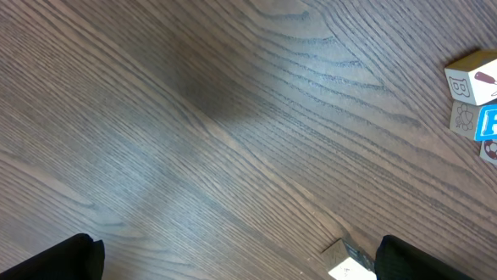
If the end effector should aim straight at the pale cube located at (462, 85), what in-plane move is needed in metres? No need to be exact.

right 0.19m, up 0.02m

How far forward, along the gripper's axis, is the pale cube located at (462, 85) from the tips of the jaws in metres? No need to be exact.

approximately 0.15m

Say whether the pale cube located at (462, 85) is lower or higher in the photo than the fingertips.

higher

